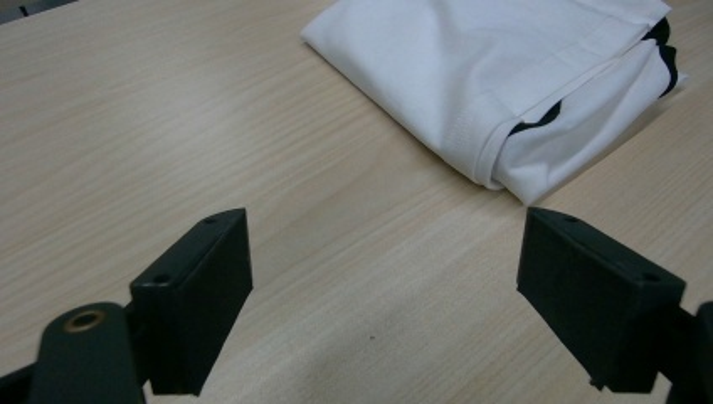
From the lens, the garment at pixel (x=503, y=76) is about 7.5 in away.
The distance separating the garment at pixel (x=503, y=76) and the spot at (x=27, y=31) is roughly 15.3 in.
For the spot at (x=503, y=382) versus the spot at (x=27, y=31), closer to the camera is the spot at (x=503, y=382).
